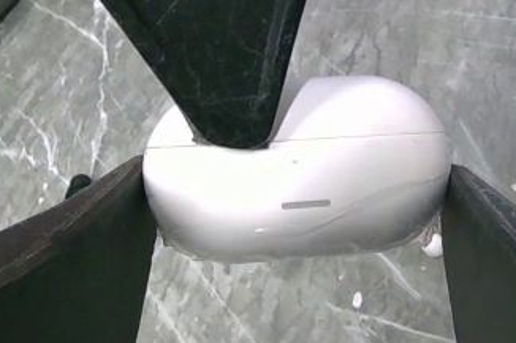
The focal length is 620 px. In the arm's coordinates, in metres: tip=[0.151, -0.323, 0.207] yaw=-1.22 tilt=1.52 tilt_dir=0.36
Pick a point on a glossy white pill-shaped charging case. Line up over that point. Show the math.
Glossy white pill-shaped charging case: at (301, 169)
Spot straight below the gripper: (304, 175)
Error right in the picture: about 0.005 m
Error up in the picture: about -0.012 m
Picture right, in the arm's axes = (cos(yaw), sin(yaw)) = (cos(-1.22), sin(-1.22)) = (0.344, -0.939)
Picture up, in the arm's axes = (-sin(yaw), cos(yaw)) = (0.939, 0.344)
Move = error right * picture right + error up * picture up = 0.005 * (0.344, -0.939) + (-0.012) * (0.939, 0.344) = (-0.010, -0.009) m
New position = tip + move = (0.151, -0.323) + (-0.010, -0.009) = (0.141, -0.332) m
Distance to move = sqrt((-0.010)^2 + (-0.009)^2) = 0.013 m
Already lined up (within 0.02 m)? 0.013 < 0.02, so yes
